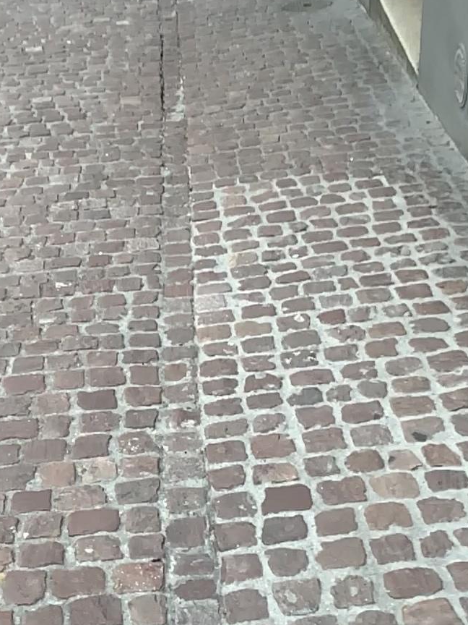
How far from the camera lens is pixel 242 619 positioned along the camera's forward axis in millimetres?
2206

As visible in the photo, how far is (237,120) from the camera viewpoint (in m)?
4.95

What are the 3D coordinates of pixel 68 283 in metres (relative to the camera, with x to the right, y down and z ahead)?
(-0.52, -0.09, 3.64)

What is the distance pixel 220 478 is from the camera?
2626 mm

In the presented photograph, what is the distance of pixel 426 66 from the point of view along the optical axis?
4.74 m

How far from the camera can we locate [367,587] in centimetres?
225

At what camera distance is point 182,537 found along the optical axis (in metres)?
2.44

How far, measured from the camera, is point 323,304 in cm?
336

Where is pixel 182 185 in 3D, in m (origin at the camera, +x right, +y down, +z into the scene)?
(-0.19, -0.48, 4.35)

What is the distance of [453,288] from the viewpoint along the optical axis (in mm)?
3370

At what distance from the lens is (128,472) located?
267 centimetres
